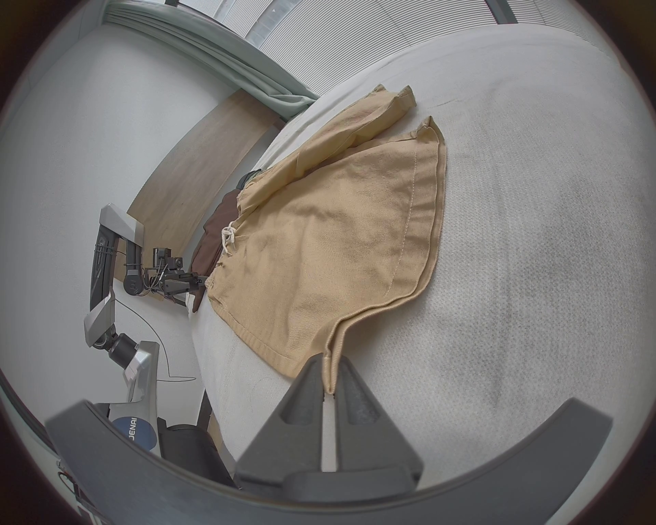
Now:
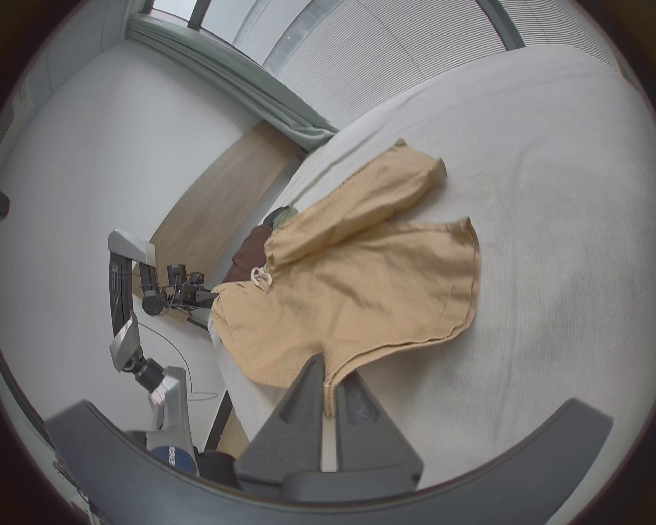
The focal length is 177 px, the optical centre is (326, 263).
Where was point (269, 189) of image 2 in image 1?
[246, 158]
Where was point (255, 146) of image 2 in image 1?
[231, 114]
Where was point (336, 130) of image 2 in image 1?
[316, 97]
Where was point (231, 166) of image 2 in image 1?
[205, 136]
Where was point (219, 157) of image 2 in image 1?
[193, 128]
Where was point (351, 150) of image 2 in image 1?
[326, 108]
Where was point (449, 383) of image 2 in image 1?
[418, 318]
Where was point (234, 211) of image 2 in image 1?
[208, 181]
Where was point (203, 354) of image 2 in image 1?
[184, 332]
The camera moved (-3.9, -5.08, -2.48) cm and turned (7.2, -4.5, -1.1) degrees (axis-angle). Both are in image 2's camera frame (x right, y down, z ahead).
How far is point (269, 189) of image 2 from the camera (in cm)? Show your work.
Match in image 1: (246, 158)
Lens distortion: too large to triangulate
Estimated depth ~ 113.8 cm
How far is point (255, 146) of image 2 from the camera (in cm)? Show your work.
Match in image 1: (231, 114)
Lens distortion: too large to triangulate
Estimated depth ~ 106.5 cm
